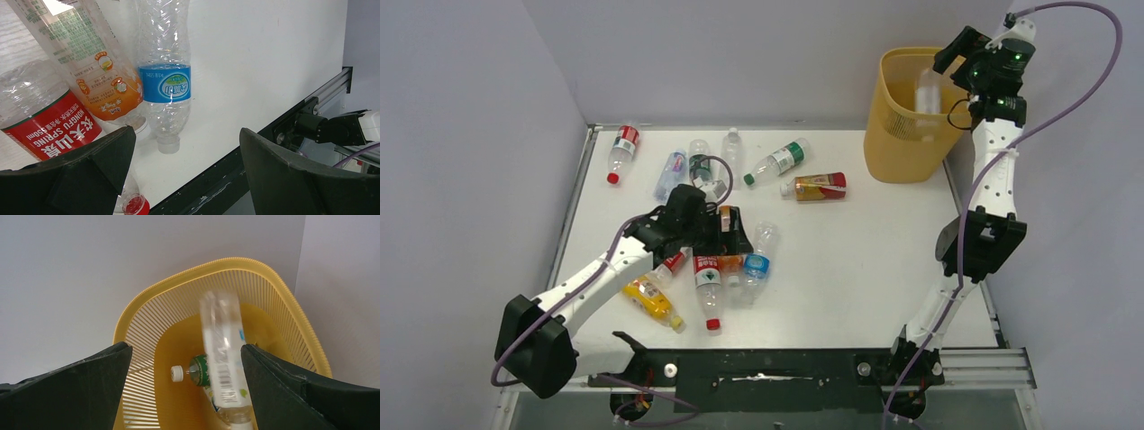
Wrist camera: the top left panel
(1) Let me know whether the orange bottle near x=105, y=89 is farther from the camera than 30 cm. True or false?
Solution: False
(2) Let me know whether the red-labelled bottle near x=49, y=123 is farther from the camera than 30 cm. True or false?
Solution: False
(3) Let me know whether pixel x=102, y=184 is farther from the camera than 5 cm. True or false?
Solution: True
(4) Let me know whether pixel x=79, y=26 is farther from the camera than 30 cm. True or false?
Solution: False
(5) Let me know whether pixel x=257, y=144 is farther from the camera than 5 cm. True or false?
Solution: True
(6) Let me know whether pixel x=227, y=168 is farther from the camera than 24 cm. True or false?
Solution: True
